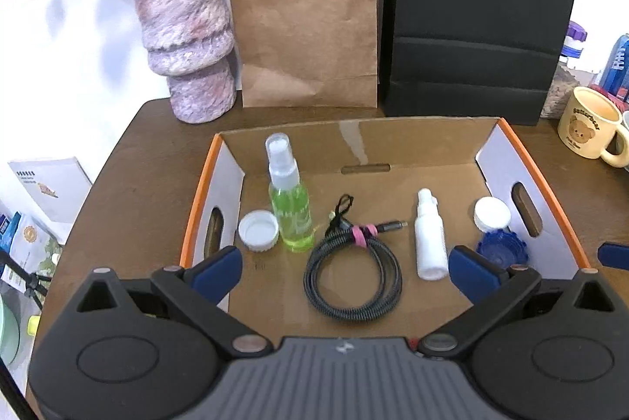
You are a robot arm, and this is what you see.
[request] I'm curious how wide the green spray bottle is. [inches] Format: JSON
[reply] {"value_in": 1.2}
[request] Order the green spray bottle and the pink vase by distance to the camera: which is closest? Format: JSON
[reply] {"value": "green spray bottle"}
